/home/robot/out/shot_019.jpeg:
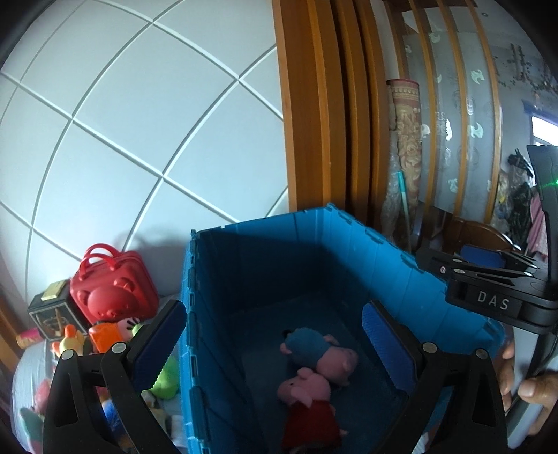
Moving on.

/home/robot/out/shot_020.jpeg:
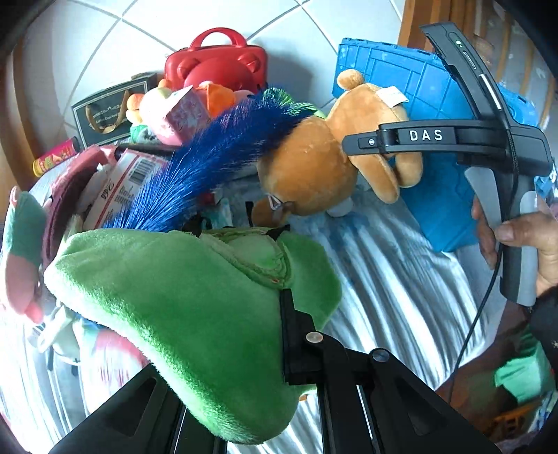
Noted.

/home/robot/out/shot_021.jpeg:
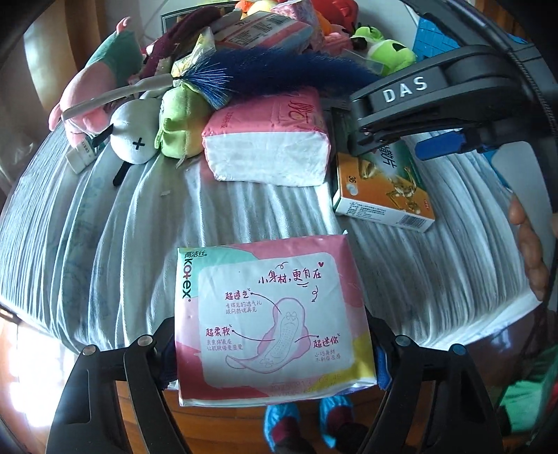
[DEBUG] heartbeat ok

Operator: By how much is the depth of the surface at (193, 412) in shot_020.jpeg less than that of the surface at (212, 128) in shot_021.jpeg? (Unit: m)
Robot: 0.085
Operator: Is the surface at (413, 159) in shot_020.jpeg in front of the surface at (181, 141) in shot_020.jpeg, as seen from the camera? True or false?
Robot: True.
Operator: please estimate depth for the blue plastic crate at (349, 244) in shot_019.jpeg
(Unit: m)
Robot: 0.527
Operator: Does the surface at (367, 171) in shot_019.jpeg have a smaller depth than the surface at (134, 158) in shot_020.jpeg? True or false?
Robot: False.
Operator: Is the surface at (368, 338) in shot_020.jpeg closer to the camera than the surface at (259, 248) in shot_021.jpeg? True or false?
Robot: False.
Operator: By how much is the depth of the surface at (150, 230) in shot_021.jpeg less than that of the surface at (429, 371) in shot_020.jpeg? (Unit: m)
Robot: 0.046
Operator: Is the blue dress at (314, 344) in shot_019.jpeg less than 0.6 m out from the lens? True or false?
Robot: True.
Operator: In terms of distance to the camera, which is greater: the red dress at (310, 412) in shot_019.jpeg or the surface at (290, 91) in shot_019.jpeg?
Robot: surface at (290, 91) in shot_019.jpeg
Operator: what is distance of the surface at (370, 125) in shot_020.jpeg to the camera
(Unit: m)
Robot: 0.158
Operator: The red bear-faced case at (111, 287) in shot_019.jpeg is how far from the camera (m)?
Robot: 0.500
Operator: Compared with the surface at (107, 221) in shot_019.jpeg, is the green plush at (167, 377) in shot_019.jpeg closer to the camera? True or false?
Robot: True.
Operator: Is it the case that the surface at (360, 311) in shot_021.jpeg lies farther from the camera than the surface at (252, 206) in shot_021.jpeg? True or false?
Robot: False.
